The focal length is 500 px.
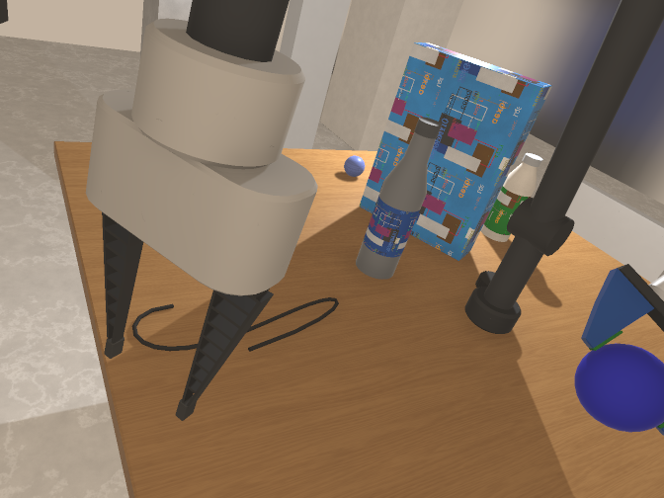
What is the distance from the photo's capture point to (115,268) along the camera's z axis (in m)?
0.301

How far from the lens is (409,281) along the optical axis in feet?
2.488

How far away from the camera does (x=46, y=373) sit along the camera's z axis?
4.588 feet

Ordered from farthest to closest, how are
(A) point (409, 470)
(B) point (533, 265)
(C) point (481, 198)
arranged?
(C) point (481, 198) > (B) point (533, 265) > (A) point (409, 470)

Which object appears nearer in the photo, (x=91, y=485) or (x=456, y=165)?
(x=456, y=165)

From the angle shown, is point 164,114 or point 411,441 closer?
point 164,114

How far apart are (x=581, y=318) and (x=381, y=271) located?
1.071ft

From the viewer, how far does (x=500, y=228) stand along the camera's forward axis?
0.947 meters

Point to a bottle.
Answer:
[512, 198]

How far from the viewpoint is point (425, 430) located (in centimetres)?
52.2

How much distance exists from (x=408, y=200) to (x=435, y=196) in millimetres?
182

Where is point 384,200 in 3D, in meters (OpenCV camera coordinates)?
(0.071, -0.067, 0.687)

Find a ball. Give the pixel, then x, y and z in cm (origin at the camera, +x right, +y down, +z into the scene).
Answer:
(354,166), at (4.4, -16.6, 101.4)

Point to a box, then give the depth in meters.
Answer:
(464,143), 0.787 meters

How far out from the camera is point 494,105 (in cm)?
74.7

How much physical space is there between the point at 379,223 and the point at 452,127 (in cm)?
21.3

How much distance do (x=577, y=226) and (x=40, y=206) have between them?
2246 mm

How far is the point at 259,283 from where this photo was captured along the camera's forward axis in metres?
0.239

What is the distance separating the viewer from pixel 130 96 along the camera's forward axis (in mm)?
254

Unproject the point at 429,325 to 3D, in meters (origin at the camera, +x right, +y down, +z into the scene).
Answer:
(0.129, 0.102, 0.677)
